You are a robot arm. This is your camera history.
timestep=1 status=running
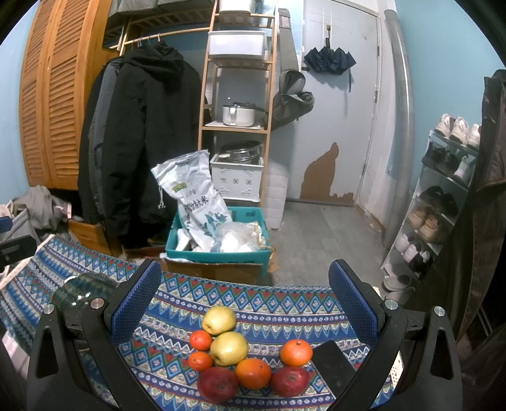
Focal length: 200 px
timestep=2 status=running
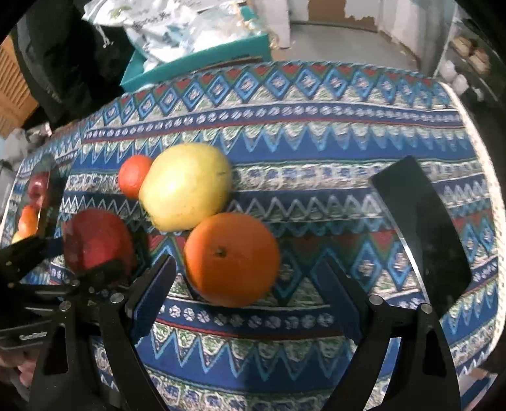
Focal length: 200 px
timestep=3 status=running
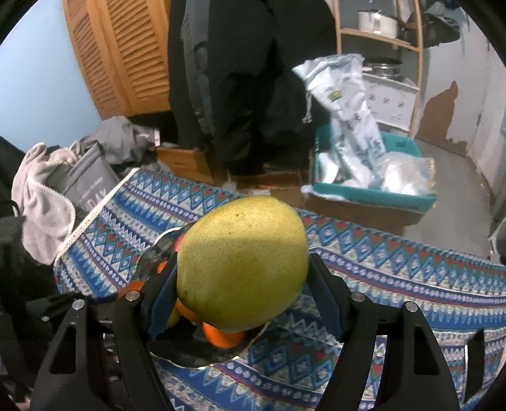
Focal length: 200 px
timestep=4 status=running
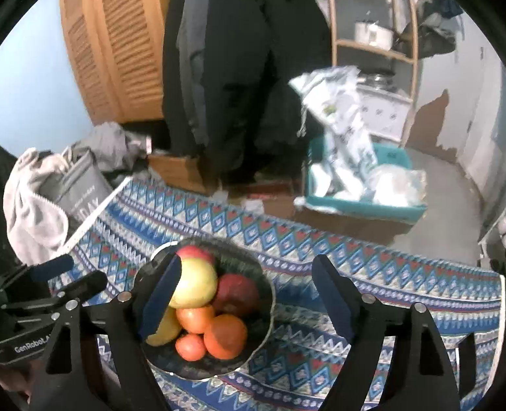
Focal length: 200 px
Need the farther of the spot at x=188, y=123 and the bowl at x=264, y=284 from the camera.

spot at x=188, y=123

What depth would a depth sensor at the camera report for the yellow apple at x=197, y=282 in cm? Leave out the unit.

22.3

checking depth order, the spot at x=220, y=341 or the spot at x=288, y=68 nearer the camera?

spot at x=220, y=341

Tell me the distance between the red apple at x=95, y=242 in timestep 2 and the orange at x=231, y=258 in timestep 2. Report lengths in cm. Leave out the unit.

11.1

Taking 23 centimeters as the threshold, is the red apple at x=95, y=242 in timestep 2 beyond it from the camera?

No

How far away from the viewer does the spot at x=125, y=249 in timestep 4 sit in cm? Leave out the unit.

38.4

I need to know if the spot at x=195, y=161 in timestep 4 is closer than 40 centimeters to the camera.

No

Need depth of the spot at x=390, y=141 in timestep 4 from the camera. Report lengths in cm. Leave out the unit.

56.3

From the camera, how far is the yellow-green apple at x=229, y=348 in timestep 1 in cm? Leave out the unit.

29.3

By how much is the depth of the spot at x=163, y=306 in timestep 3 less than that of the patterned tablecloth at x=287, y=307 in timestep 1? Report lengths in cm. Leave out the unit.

35.8

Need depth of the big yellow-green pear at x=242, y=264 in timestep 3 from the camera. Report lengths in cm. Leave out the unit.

7.8

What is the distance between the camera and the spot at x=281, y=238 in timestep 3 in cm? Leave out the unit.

8.6

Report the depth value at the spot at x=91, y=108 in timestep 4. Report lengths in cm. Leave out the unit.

76.6

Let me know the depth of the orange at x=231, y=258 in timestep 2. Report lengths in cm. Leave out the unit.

11.1

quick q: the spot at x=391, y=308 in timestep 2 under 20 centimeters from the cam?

Yes

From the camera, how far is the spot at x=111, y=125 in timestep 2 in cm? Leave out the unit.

22.6

